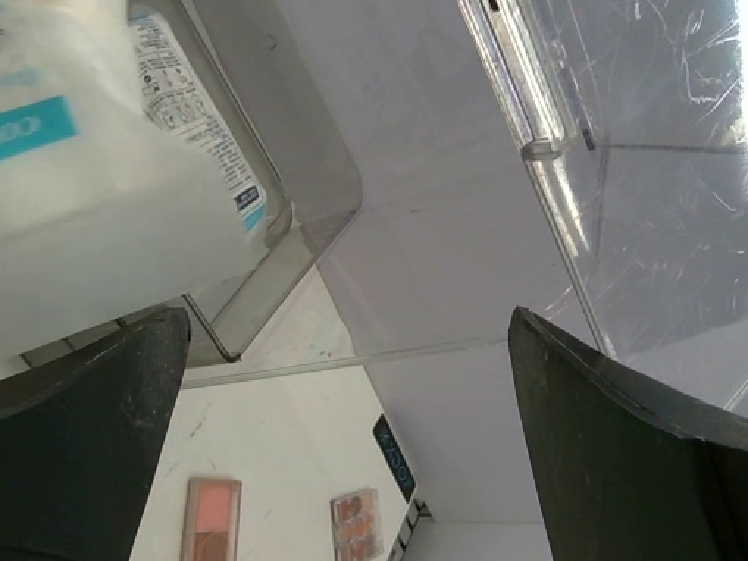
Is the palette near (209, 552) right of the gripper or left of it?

Left, no doubt.

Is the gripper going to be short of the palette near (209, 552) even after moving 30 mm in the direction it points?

No

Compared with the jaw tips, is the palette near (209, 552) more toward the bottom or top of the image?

The palette near (209, 552) is closer to the bottom edge than the jaw tips.

